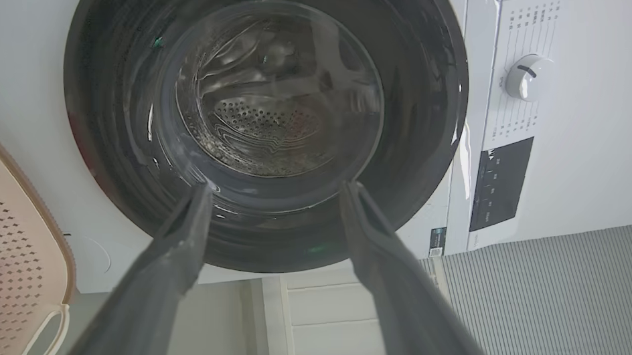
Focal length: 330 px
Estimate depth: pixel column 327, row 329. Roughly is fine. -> Roughly 181 cm from the viewpoint.
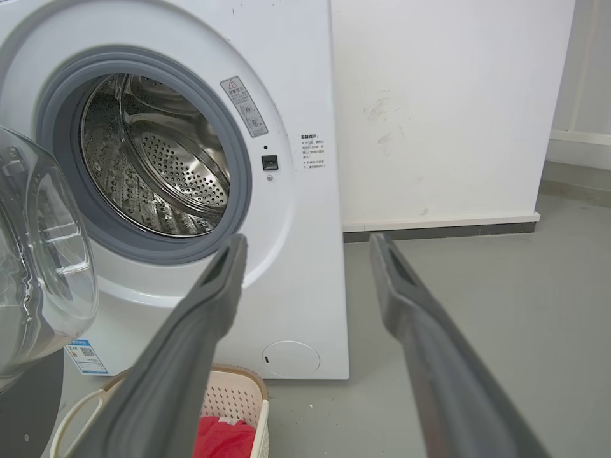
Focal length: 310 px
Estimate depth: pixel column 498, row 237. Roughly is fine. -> Roughly 110 cm from the viewpoint.
